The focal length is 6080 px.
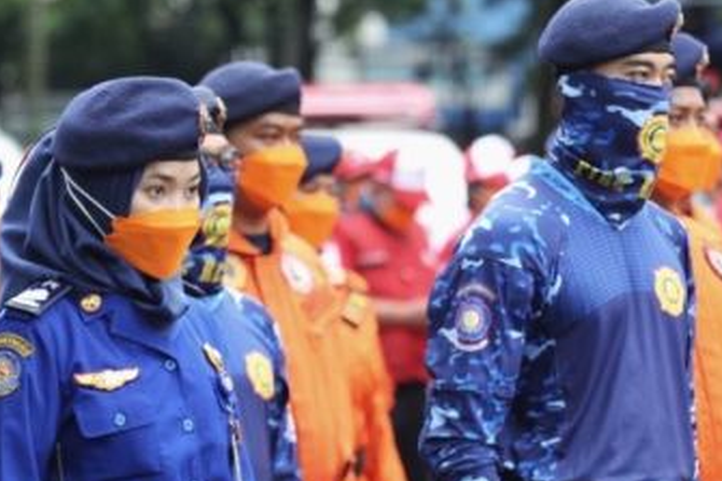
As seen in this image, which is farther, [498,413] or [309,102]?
[309,102]

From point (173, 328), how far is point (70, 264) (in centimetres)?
24

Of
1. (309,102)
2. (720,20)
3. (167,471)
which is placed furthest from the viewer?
(720,20)

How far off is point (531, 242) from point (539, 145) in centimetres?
3947

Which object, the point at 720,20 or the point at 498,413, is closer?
the point at 498,413

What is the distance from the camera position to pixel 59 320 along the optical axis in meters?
11.5

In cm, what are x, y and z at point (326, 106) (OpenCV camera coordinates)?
(-29, -113, 5135)

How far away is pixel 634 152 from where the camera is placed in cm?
1298

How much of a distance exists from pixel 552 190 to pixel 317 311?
3.81 m

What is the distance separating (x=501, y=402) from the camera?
1251cm

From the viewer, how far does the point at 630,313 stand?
12.7 meters

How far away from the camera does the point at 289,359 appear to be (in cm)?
1618

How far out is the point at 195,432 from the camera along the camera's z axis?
38.0 ft

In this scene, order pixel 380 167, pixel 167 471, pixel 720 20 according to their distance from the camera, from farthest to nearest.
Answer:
pixel 720 20, pixel 380 167, pixel 167 471

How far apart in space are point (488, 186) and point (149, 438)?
64.5 ft

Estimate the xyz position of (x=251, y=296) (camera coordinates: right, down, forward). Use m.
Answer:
(-0.28, 0.14, 15.46)

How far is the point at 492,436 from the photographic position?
12429 mm

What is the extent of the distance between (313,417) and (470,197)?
53.1 feet

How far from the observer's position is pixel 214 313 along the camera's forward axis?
12788 mm

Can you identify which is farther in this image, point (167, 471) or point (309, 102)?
point (309, 102)

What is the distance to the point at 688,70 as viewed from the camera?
1610cm

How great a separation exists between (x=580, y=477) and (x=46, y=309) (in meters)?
1.54

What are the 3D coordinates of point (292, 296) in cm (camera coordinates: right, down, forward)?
(-19, 15, 1651)
